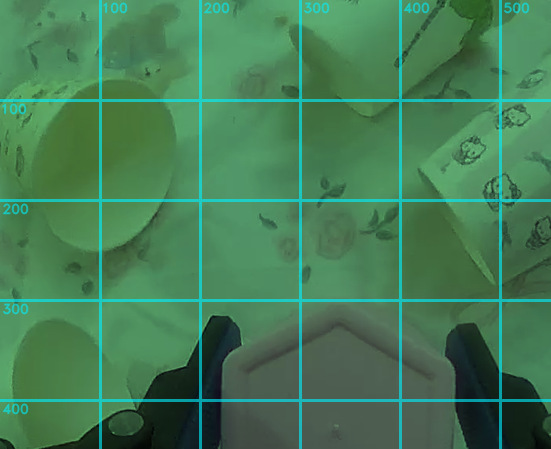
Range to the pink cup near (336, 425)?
3 inches

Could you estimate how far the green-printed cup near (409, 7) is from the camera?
6 inches

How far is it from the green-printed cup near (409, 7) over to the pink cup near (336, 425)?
6 inches

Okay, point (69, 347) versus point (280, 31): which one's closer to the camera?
point (69, 347)

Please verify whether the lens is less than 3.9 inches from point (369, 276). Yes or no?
no

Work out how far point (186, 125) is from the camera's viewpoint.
9 inches

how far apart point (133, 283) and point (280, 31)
6 inches

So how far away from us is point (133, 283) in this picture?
8 inches

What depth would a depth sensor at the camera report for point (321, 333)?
4 inches

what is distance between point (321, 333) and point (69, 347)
5 inches

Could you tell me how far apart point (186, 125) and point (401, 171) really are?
4 inches

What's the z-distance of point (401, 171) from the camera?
8 inches

